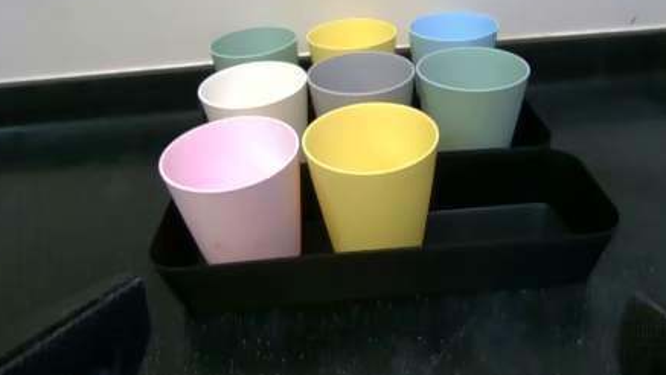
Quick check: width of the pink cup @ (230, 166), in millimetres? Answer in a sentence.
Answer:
For the pink cup @ (230, 166), the width is 66 millimetres.
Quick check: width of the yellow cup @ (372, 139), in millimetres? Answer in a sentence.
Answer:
For the yellow cup @ (372, 139), the width is 62 millimetres.
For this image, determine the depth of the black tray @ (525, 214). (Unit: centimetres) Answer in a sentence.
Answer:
The black tray @ (525, 214) appears at a camera distance of 33.4 centimetres.
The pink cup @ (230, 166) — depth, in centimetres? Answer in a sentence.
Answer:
The pink cup @ (230, 166) appears at a camera distance of 30.2 centimetres.
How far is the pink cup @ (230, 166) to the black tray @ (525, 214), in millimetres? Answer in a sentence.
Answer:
The actual distance between the pink cup @ (230, 166) and the black tray @ (525, 214) is close to 196 millimetres.
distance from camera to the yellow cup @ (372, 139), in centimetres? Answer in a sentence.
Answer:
The yellow cup @ (372, 139) appears at a camera distance of 30.3 centimetres.
